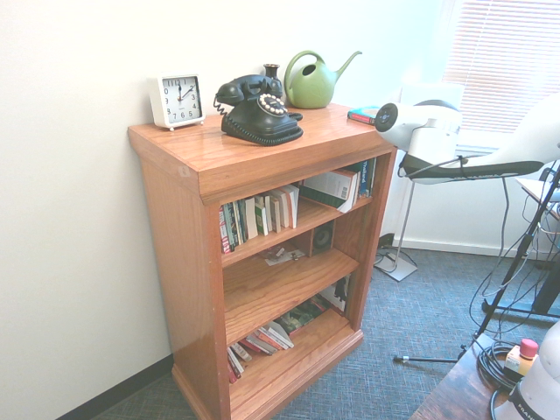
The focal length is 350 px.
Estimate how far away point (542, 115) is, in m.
0.584
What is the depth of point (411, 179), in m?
0.780
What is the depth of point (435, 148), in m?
0.735
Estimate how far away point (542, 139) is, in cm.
58.5
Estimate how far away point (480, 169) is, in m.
0.666
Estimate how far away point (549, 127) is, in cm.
57.3
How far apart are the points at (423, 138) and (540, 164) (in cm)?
21.5
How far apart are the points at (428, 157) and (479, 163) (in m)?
0.101
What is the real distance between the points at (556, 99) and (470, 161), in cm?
16.0
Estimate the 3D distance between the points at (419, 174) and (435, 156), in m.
0.048
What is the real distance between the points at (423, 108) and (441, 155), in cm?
11.3
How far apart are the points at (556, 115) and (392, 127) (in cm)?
28.9
